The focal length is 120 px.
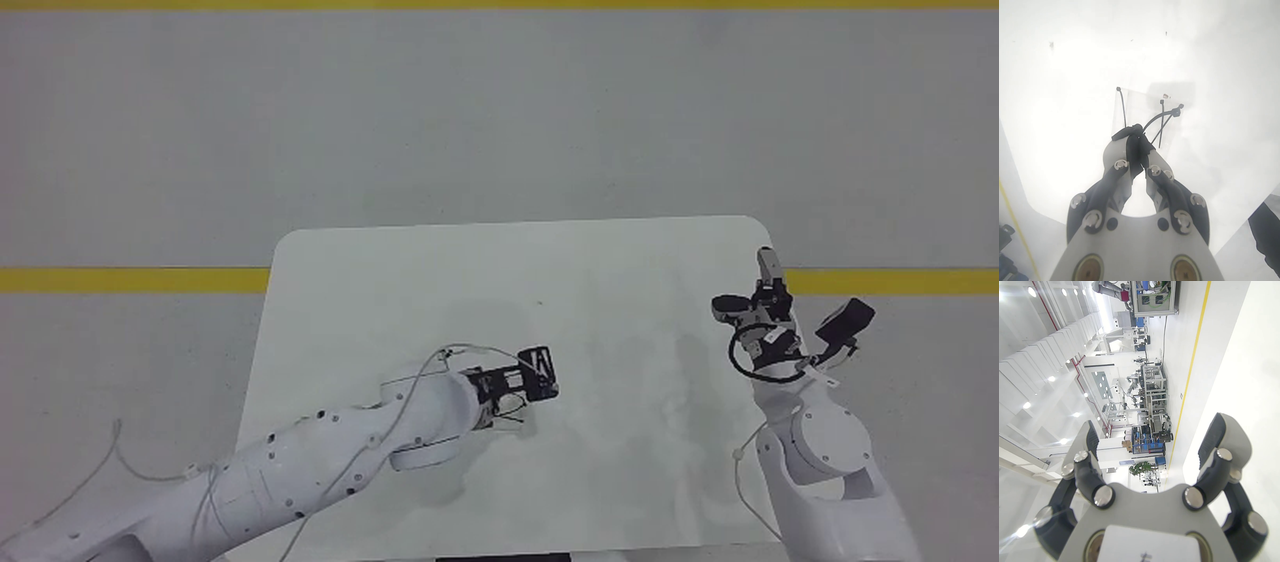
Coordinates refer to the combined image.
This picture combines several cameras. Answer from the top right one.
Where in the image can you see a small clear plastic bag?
(1146, 108)

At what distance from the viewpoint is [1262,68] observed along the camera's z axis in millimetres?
146

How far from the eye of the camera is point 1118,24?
167 millimetres

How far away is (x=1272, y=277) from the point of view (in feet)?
3.763

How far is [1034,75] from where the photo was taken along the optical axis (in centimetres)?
23.0

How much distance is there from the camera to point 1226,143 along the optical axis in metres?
0.190

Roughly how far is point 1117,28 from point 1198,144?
0.215m

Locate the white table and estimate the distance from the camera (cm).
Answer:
[1215, 66], 15.7 cm

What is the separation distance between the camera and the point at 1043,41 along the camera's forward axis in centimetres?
20.1

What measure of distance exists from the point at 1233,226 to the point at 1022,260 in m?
4.950

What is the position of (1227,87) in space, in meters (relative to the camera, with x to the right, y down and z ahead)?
(0.120, -0.073, 0.163)

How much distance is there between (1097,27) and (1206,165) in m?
0.281

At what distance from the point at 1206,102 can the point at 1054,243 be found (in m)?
3.200

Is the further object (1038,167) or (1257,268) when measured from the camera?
(1257,268)

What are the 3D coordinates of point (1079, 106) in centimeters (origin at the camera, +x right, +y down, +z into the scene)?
(-11.7, -6.7, 23.3)

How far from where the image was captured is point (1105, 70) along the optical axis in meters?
0.195

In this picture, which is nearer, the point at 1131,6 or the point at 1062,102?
the point at 1131,6

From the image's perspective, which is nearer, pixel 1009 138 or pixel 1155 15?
pixel 1155 15

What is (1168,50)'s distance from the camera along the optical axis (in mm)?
164
